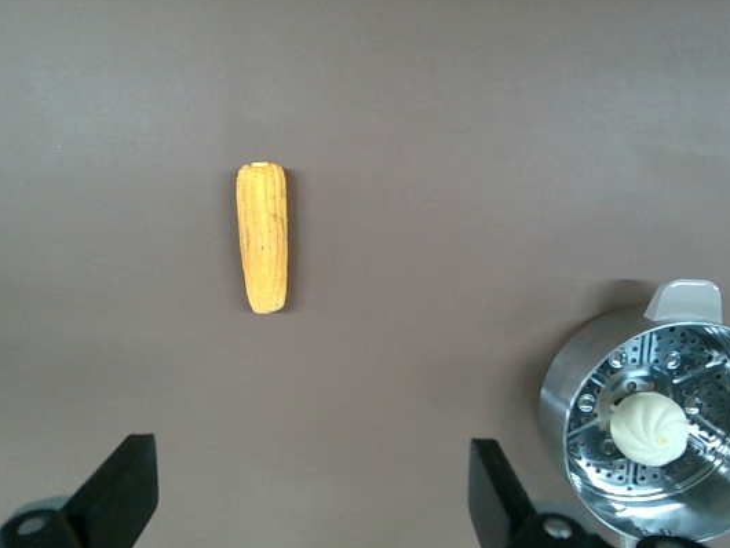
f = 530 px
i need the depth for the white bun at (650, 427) 22 in
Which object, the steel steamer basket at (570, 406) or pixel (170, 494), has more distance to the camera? pixel (170, 494)
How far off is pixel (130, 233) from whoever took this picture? 23 in
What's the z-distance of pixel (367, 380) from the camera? 24 in
